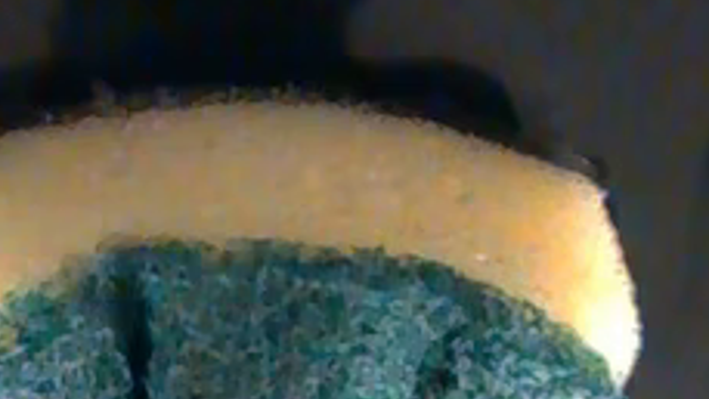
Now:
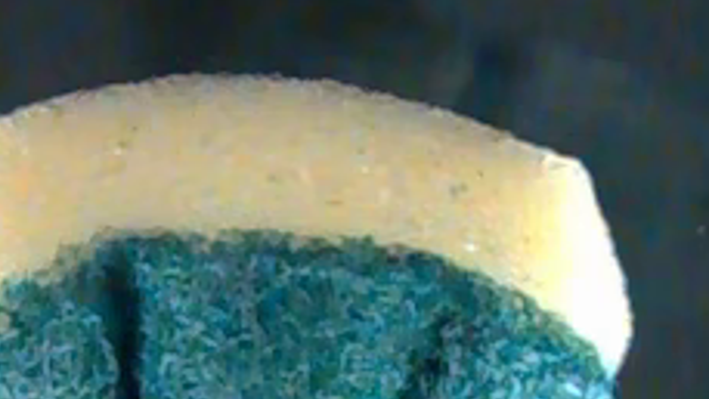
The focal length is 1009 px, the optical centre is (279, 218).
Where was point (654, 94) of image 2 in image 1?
out of view
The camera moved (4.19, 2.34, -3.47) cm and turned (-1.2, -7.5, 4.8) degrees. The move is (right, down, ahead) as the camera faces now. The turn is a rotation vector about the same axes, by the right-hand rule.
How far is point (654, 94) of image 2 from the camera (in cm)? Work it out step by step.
In image 1: out of view, so can't triangulate
Depth ≈ 12.6 cm
